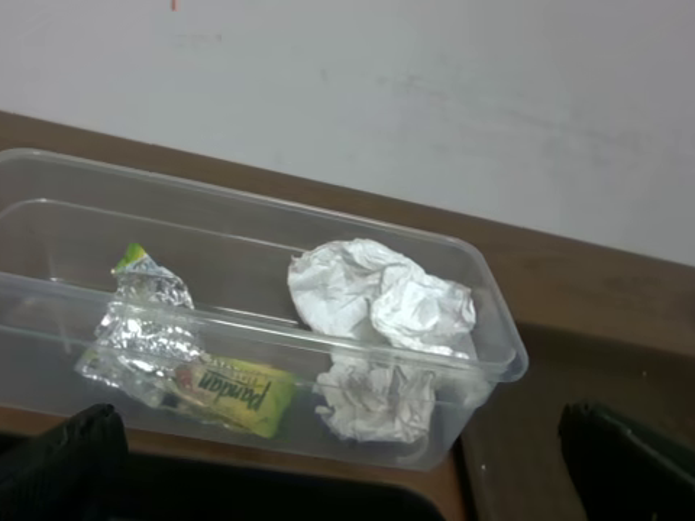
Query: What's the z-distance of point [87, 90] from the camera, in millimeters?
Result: 560 mm
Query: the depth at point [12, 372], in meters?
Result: 0.235 m
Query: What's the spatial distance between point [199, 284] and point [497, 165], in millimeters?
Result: 416 mm
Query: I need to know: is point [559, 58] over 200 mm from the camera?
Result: Yes
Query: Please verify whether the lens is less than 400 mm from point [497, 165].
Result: No
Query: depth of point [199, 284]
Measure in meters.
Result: 0.349 m
